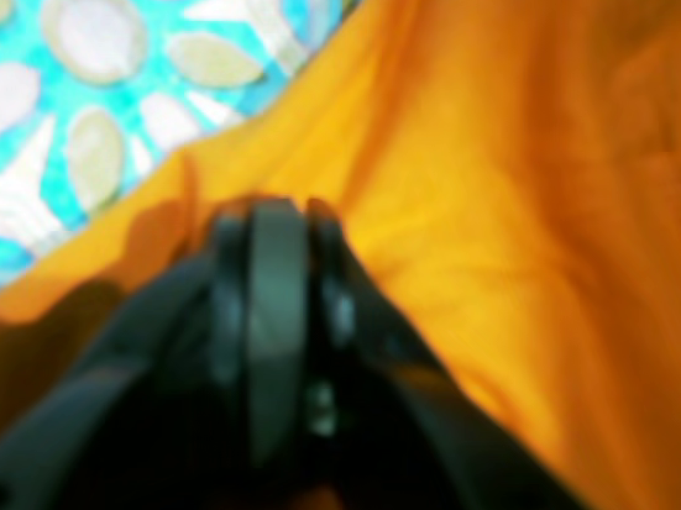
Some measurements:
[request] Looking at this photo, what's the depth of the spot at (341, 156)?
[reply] The camera is 16 centimeters from the spot at (341, 156).
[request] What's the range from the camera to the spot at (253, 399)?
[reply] It's 10 centimeters away.
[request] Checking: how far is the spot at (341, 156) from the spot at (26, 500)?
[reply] Estimated: 11 centimeters.
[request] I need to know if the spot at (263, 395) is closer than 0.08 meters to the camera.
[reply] no
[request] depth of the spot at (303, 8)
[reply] 18 centimeters, roughly.
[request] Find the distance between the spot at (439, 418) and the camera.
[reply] The camera is 8 centimeters from the spot at (439, 418).
